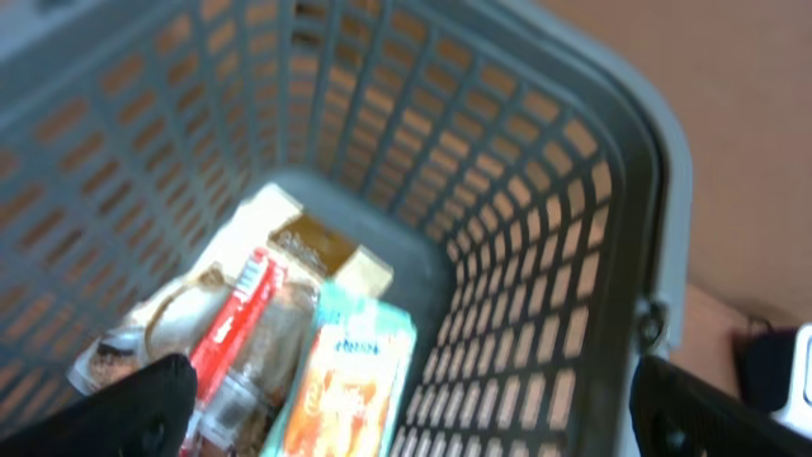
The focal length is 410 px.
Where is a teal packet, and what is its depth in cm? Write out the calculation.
Location: (334, 423)
Edge pixels: (298, 370), (397, 406)
Size in the image = √((397 - 298)² + (406 - 370)²) = 105 px
Physical size ≈ 6.3 cm
Depth = focal length · physical size / size in the image = 410 · 6.3 / 105 = 24.6 cm
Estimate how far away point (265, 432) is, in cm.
31.4
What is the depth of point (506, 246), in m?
0.351
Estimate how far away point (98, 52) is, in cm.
18.0
